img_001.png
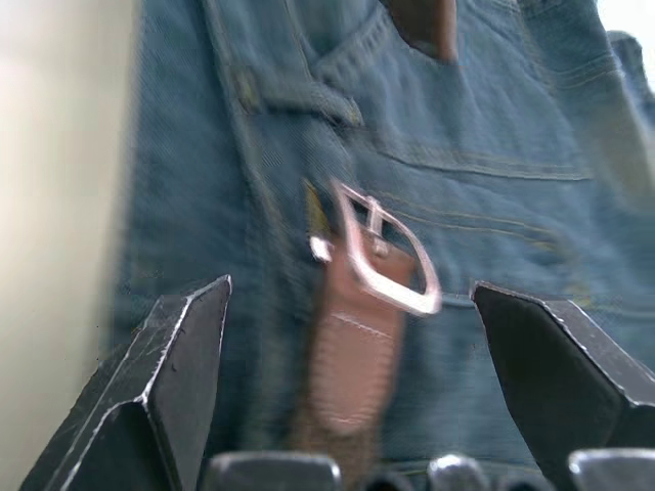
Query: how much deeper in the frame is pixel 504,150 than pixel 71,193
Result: 0.111 m, approximately.
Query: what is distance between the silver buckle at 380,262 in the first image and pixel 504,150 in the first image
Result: Straight line: 0.135 m.
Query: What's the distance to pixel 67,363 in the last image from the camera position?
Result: I'd estimate 0.095 m.
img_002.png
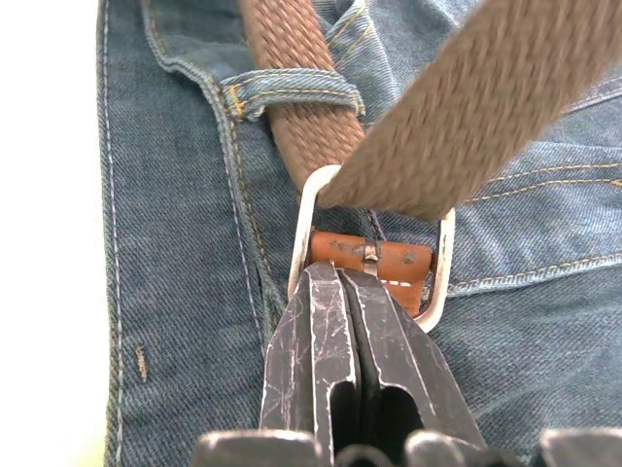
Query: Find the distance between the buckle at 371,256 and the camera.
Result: 0.101 m from the camera.
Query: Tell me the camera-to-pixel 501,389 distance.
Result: The camera is 0.105 m from pixel 501,389.
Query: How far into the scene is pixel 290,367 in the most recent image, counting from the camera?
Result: That's 0.061 m.
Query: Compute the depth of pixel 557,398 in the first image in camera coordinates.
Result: The camera is 0.072 m from pixel 557,398 in the first image.
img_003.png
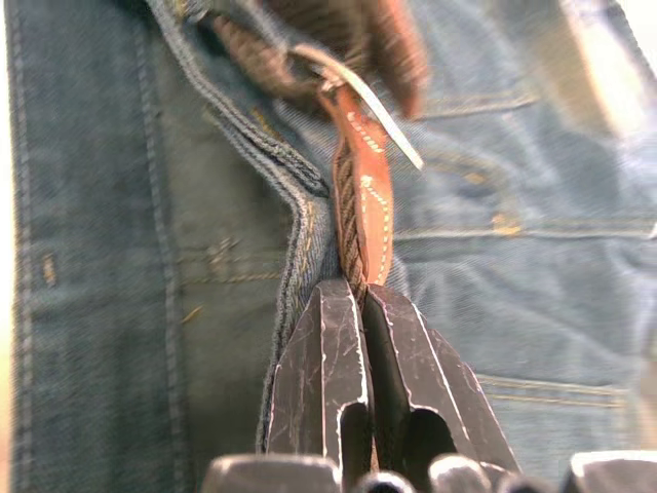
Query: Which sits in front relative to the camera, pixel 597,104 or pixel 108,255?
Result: The nearer one is pixel 108,255.
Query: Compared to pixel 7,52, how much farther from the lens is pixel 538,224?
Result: Estimated 0.093 m.
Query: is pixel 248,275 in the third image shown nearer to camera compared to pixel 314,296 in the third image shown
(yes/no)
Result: no
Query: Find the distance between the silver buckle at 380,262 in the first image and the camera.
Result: It's 0.126 m away.
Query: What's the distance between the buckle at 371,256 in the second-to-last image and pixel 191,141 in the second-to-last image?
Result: approx 0.074 m
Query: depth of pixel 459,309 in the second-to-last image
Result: Its depth is about 0.114 m.
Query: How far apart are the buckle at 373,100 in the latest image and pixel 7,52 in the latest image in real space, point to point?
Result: 0.114 m or so.
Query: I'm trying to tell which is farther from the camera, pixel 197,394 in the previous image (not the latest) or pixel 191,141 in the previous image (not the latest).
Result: Pixel 191,141 in the previous image (not the latest) sits farther back.
